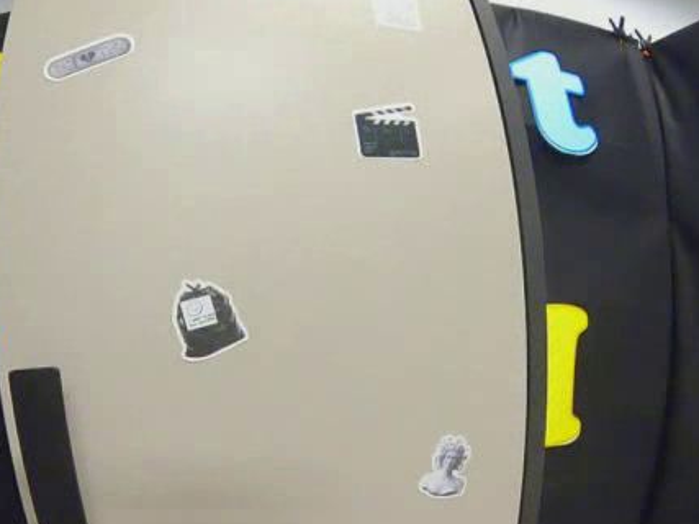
Let me know the depth of pixel (231, 403). A rough figure will do. Spell it out.
twenty-nine centimetres

How far from the camera would you say the shoe cabinet near (274, 372) is? A rough figure will do. Spell it out.
thirty centimetres

Looking at this photo, what's the depth of pixel (297, 225)? A rough figure will do. Spell it out.
thirty-one centimetres

What distance is the dark vertical handle near (51, 470) from the camera at? A rough figure will do. Spell it out.
twenty-five centimetres

distance from camera to pixel (581, 284)? A rough figure will do. Spell it out.
ninety-seven centimetres

For this image, determine the depth of pixel (333, 339). A rough figure will do. Spell it out.
thirty-one centimetres

